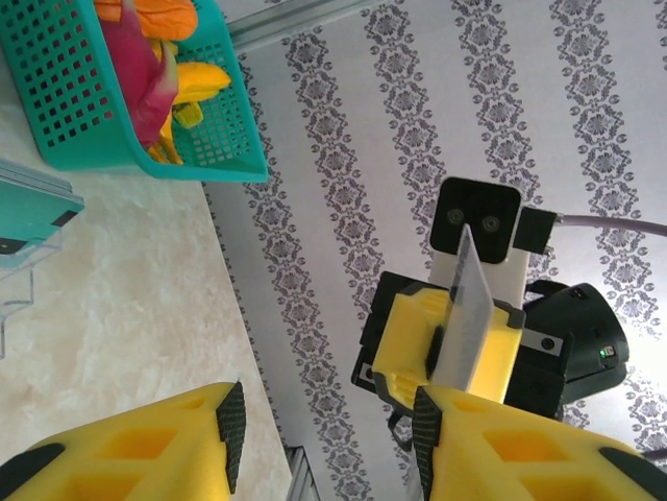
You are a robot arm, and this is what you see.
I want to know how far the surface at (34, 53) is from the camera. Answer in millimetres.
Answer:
316 millimetres
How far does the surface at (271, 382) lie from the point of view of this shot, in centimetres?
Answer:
76.0 centimetres
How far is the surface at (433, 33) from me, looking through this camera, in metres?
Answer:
0.632 metres
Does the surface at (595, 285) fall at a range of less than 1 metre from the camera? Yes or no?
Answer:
yes
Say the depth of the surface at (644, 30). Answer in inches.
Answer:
23.1 inches
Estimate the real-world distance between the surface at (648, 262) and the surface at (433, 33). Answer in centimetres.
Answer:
49.0 centimetres
